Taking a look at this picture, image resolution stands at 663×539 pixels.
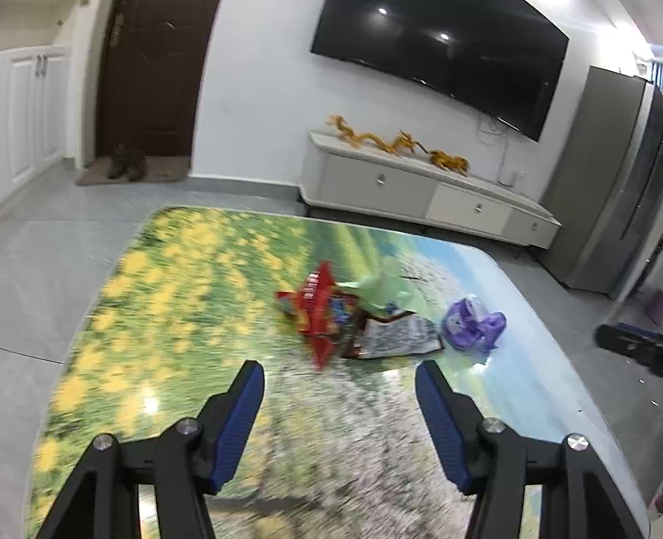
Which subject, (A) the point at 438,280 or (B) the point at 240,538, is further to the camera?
(A) the point at 438,280

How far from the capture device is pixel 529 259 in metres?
1.970

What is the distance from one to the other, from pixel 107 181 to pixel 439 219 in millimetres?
1967

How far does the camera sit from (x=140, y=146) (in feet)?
5.932

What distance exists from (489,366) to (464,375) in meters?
0.043

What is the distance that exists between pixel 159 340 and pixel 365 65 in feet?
4.894

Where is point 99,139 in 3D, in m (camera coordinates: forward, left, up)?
(1.677, 1.756, 1.003)

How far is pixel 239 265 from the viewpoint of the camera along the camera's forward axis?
0.334 metres

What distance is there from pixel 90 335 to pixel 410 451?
28.3cm

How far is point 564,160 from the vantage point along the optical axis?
1.731 meters

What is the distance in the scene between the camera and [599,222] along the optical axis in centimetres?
146.2

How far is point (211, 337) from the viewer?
9.68 inches

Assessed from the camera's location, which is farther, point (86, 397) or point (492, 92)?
point (492, 92)

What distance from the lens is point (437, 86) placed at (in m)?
1.346

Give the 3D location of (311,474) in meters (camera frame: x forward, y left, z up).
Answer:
(0.169, 0.014, -0.134)

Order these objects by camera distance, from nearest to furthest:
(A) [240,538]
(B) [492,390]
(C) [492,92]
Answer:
(A) [240,538], (B) [492,390], (C) [492,92]

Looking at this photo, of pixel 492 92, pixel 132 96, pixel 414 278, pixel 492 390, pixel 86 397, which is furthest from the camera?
pixel 132 96

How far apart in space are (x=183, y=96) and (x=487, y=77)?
1.913 metres

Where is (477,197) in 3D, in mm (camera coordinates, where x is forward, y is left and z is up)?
(1541, -806, 406)

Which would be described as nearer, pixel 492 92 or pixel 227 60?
pixel 227 60

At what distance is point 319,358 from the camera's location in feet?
0.810

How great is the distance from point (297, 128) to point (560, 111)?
6.112ft

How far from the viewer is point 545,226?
1754 mm
